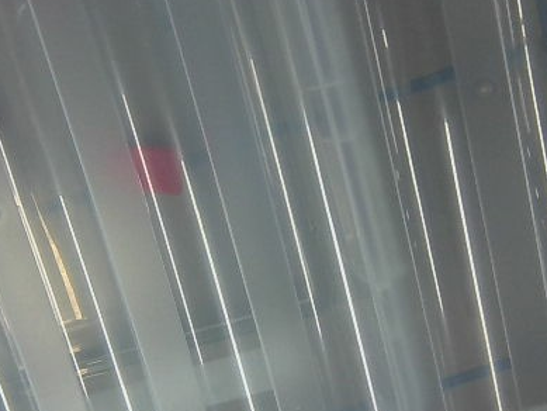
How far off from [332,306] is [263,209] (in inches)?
2.49

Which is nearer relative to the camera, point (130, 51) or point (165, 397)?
point (130, 51)

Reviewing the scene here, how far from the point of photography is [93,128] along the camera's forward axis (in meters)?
0.323

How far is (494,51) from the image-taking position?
1.020ft

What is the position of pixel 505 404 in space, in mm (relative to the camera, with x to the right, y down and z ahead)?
(124, 107, 348)

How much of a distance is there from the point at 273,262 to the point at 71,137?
0.120 meters

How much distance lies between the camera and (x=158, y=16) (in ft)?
1.022

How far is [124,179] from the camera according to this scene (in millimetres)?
328

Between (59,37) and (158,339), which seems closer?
(59,37)

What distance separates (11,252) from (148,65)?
121 millimetres

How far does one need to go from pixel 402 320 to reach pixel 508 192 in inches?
3.35

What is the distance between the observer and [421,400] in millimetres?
350

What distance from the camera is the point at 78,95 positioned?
1.048ft

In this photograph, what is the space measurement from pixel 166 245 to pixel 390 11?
16.0 centimetres

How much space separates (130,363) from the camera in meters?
0.349

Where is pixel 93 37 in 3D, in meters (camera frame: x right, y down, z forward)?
(-0.087, -0.081, 0.314)

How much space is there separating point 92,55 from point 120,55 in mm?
14

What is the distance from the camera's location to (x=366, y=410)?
35.2 centimetres

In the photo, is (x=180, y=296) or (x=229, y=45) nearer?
(x=229, y=45)

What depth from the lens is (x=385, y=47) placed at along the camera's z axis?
1.027ft

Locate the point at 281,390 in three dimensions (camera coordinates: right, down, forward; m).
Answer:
(0.005, 0.100, 0.351)
